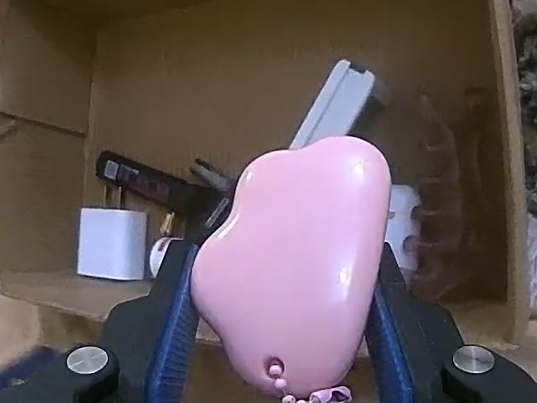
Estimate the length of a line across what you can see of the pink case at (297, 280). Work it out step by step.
Actual size ≈ 3.6 cm
Edge pixels: (195, 257), (373, 298)
Size in pixels = √((373 - 195)² + (298 - 257)²) = 183 px
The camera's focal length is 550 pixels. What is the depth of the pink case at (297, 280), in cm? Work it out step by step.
Distance = focal length × actual size / size in pixels = 550 × 3.6 / 183 = 10.8 cm
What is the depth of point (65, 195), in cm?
34.5
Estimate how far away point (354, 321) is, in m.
0.10
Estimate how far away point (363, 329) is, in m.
0.10
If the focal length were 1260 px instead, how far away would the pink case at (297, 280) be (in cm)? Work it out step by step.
Distance = focal length × actual size / size in pixels = 1260 × 3.6 / 183 = 24.8 cm
